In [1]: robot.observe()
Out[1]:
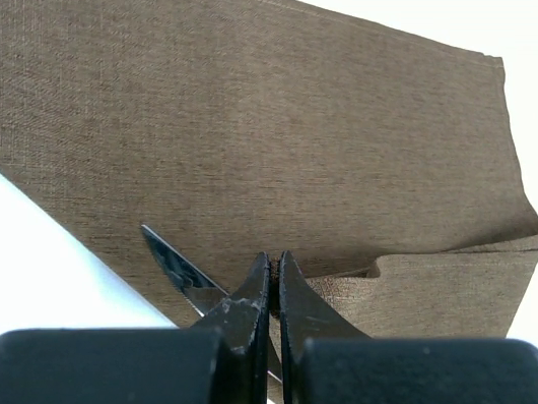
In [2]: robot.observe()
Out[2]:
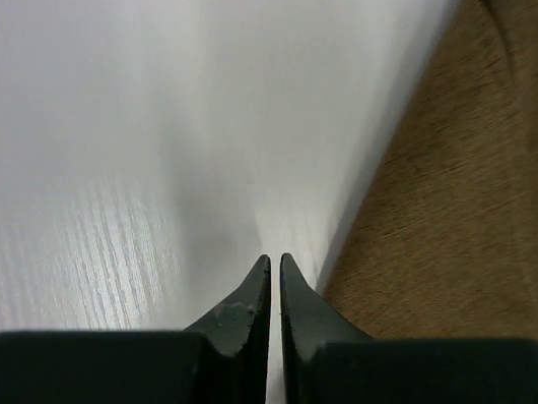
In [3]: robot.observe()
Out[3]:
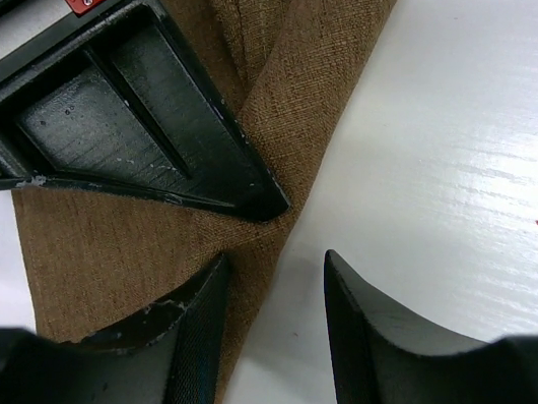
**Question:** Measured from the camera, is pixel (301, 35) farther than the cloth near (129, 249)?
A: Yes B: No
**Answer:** B: No

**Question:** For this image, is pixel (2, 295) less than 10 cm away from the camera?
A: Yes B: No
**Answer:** B: No

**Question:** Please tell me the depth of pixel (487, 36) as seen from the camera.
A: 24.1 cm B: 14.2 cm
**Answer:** B: 14.2 cm

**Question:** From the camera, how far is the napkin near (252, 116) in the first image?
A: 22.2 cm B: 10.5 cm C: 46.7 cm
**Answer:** A: 22.2 cm

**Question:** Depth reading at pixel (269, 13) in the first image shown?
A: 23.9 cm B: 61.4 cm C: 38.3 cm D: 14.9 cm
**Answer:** A: 23.9 cm

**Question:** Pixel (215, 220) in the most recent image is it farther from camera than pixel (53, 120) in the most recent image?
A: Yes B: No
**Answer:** A: Yes

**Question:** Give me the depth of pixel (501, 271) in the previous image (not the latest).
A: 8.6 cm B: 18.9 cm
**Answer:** B: 18.9 cm

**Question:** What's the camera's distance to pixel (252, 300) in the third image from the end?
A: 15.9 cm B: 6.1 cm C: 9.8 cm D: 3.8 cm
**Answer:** C: 9.8 cm

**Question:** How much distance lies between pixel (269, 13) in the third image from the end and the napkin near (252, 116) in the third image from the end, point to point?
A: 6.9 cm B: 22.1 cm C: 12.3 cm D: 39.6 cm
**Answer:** A: 6.9 cm

